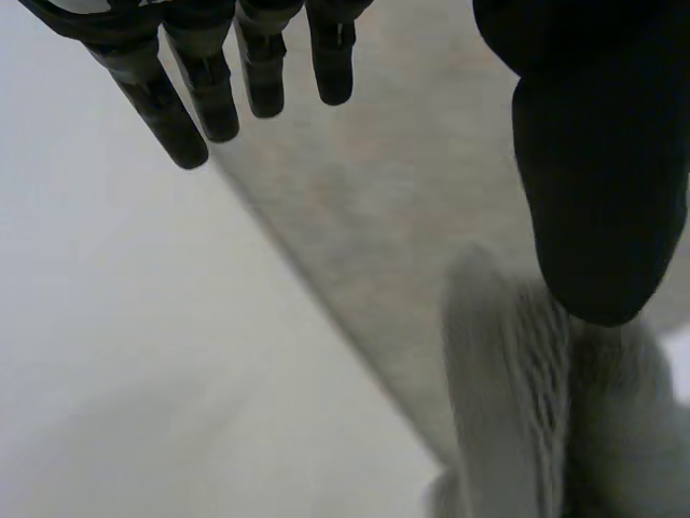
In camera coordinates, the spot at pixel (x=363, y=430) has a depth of 0.527 meters.
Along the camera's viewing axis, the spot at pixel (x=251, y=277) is 0.523 meters out.
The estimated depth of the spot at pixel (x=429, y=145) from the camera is 0.496 meters.
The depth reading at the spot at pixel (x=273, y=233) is 0.528 meters.
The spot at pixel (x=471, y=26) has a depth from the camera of 0.471 meters.
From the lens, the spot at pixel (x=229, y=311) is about 0.525 meters away.
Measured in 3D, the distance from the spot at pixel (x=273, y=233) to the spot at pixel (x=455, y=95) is 0.270 meters.
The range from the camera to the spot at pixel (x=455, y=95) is 0.485 meters.
